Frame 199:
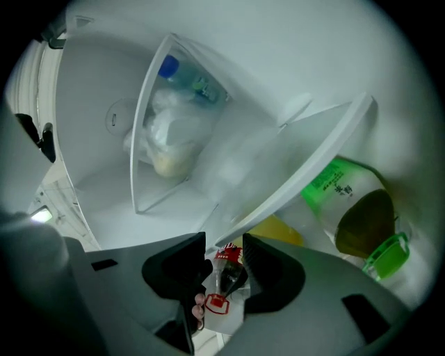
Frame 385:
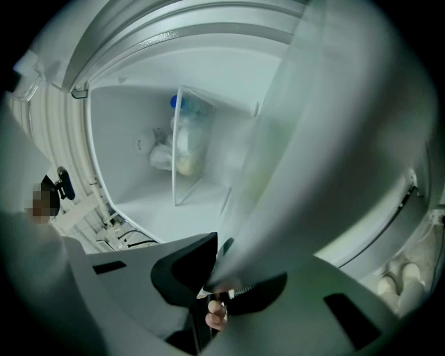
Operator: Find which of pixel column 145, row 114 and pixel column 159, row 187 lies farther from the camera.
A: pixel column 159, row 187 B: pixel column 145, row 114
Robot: A
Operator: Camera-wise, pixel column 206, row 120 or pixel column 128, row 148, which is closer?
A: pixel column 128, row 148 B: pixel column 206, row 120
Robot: A
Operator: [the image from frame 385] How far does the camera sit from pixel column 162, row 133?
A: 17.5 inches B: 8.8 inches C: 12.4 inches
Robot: A
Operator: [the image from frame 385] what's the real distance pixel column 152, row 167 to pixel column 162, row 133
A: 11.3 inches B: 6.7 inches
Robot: B
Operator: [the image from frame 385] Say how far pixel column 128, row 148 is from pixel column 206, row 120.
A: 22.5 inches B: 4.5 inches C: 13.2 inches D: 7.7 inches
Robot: C
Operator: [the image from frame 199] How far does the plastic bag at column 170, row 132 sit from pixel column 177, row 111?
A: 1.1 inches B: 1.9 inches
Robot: B
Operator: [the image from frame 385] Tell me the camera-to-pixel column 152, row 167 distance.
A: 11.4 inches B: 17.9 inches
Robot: B
